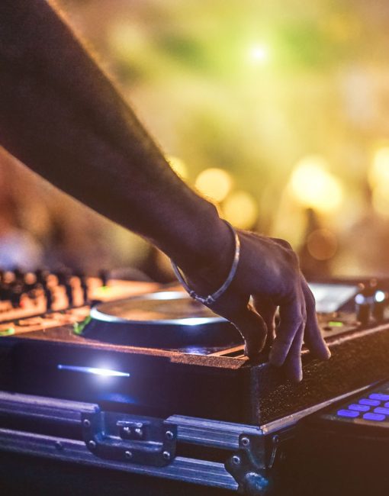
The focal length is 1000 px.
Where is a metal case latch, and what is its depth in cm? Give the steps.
Position in the image: (130, 438)
Opposite edges: (82, 429), (175, 446)
Span in pixels = sqrt((175 - 82)^2 + (446 - 429)^2) = 95 px
Real span: about 10.0 cm
Depth = focal length * real span / span in pixels = 1000 * 10.0 / 95 = 105.3 cm
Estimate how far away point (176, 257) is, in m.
1.007
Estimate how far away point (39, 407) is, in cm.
112.9
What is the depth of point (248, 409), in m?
0.991
